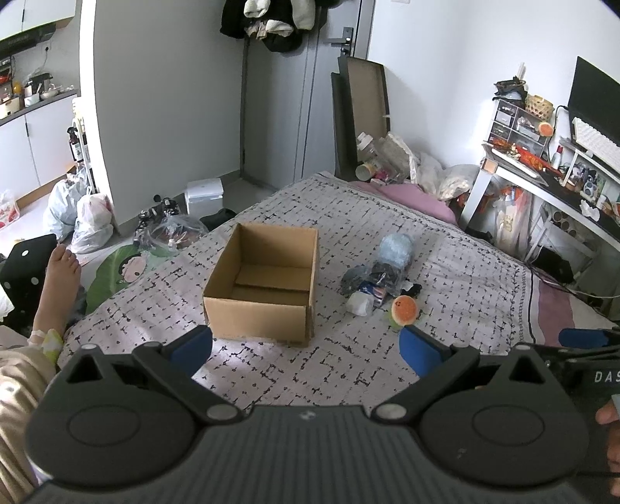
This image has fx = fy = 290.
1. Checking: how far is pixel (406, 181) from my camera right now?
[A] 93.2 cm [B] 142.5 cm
[A] 93.2 cm
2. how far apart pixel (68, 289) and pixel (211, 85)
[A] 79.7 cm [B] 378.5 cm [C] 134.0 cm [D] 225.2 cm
[C] 134.0 cm
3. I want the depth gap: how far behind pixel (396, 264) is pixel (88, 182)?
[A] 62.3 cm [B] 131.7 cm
[A] 62.3 cm
